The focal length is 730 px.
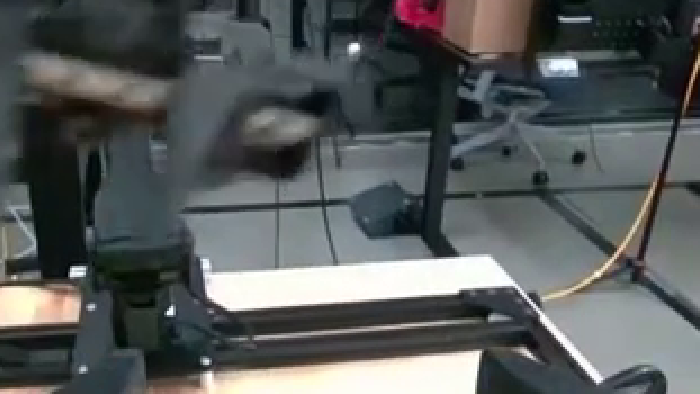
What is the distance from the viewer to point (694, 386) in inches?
83.52

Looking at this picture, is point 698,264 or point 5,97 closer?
point 5,97

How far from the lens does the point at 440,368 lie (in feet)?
2.224

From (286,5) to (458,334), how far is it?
3018 millimetres

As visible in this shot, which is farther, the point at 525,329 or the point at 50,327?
the point at 525,329

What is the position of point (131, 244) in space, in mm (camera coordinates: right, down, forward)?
(-177, 38, 572)

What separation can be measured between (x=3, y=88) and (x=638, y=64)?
241.8 centimetres

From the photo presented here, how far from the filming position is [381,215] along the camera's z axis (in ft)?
9.518

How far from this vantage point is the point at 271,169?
11.85 inches

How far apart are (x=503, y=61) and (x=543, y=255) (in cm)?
82.9

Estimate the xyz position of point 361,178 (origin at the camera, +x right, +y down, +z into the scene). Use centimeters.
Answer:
(4.0, -7.8, 338.1)

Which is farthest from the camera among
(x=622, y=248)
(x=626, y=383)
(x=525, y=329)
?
(x=622, y=248)

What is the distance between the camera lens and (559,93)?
3778mm

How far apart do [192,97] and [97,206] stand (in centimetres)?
35.8

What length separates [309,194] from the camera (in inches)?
126.04

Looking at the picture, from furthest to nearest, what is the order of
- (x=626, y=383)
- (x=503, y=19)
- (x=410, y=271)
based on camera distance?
(x=503, y=19)
(x=410, y=271)
(x=626, y=383)

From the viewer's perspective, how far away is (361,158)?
363.0cm

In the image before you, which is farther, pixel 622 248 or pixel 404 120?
pixel 404 120

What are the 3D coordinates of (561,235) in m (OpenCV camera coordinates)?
(0.819, 0.157, 3.003)

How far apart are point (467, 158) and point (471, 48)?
4.323 ft

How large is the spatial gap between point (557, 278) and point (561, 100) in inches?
54.91

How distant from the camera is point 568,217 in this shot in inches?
124.91

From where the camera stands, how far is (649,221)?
2.651 meters
